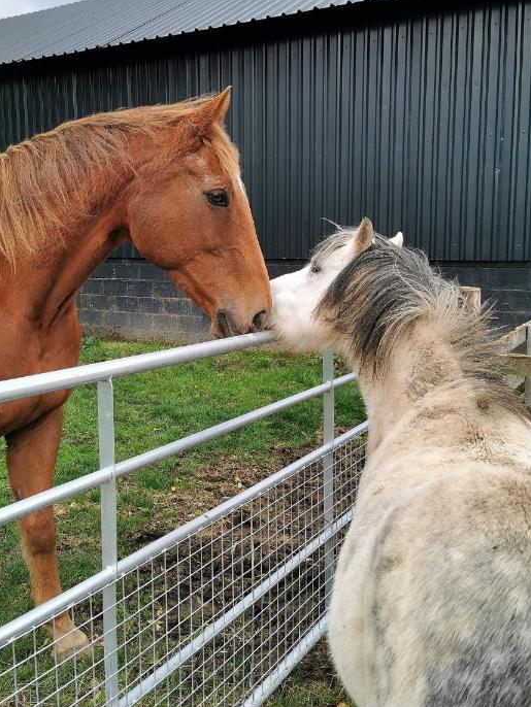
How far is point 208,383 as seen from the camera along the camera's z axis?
7292 millimetres

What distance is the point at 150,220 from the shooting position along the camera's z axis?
2.57 m

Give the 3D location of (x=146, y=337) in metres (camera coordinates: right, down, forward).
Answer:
(-1.89, -0.26, 10.29)

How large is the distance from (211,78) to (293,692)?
881cm

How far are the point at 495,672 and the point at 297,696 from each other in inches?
72.0

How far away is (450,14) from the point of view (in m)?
7.73

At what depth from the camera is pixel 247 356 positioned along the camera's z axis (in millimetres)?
8242

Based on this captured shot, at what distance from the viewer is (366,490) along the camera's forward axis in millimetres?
1866

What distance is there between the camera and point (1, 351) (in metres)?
2.49

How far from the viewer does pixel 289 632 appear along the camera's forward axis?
292 cm

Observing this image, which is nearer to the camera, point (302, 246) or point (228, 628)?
point (228, 628)

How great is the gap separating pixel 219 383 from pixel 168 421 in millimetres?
1242

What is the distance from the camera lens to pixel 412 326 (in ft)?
6.99

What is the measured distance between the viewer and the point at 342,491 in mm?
4130

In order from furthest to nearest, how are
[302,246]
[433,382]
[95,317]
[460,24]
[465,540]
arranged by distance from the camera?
[95,317] → [302,246] → [460,24] → [433,382] → [465,540]

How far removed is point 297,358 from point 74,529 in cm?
463

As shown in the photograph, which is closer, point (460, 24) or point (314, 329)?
point (314, 329)

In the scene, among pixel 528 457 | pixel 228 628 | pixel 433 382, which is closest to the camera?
pixel 528 457

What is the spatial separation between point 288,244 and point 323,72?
237 cm

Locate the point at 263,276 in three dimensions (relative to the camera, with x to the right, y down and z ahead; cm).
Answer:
(-1, -31, 256)

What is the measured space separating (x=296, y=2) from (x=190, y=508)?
753 centimetres

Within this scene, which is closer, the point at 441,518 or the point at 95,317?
the point at 441,518

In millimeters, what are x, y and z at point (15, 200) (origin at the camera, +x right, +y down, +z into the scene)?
(-988, -607, 2528)
